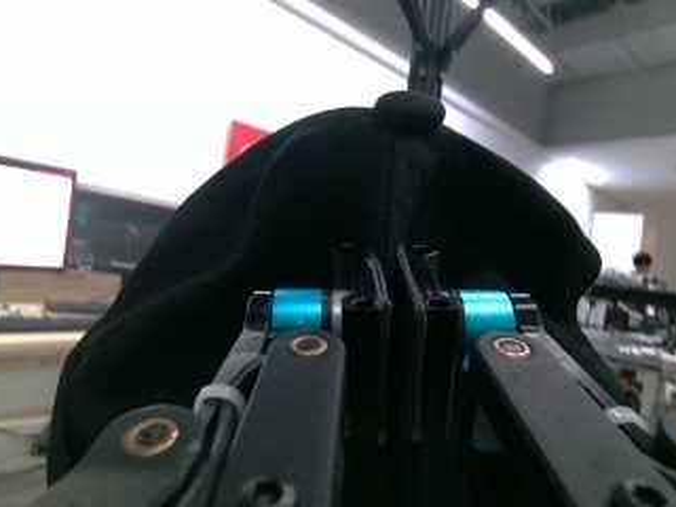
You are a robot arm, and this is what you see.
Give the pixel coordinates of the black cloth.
[396, 212]
